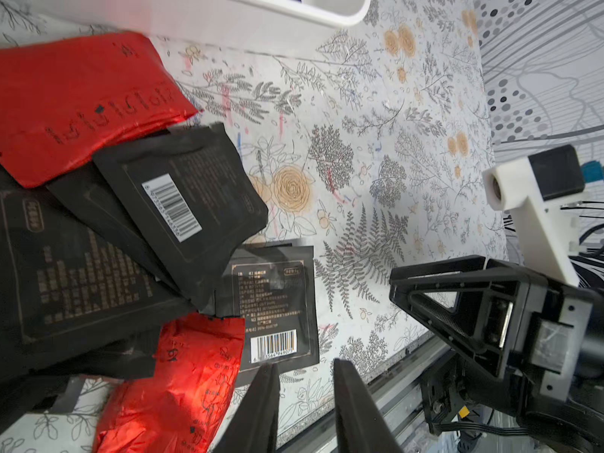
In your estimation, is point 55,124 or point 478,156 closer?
point 55,124

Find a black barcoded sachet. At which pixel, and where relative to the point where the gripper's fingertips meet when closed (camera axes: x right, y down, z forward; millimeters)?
(273, 305), offset (-22, 6, 100)

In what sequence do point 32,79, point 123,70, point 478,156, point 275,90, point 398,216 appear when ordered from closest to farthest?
point 32,79, point 123,70, point 275,90, point 398,216, point 478,156

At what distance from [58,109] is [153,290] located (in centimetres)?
8.9

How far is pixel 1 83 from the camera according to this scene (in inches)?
4.20

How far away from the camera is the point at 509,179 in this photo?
0.569ft

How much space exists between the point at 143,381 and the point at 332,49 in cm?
30.4

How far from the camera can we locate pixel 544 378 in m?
0.147

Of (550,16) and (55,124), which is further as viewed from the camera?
(550,16)

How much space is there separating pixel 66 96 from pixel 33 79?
12mm

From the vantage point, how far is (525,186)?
0.559 feet

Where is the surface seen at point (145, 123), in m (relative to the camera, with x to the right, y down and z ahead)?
(-0.086, -0.053, 0.140)

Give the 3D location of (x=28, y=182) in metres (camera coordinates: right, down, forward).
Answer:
(-0.115, -0.018, 0.107)

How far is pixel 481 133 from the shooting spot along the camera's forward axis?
0.486 m

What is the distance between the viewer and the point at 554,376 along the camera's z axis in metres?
0.146

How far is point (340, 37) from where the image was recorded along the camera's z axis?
27.3cm

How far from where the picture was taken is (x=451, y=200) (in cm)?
39.5

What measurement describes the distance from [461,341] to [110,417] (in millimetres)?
211
